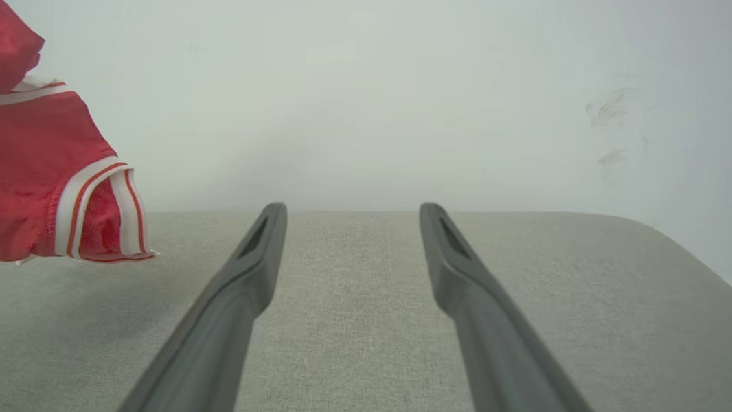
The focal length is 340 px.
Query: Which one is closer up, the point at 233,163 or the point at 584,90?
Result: The point at 584,90.
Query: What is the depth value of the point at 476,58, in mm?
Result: 561 mm.
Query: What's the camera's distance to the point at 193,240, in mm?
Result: 450 mm.
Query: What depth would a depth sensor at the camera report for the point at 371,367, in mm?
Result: 271 mm.
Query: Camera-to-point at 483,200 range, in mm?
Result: 675 mm.
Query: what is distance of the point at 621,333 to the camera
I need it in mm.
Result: 298 mm.
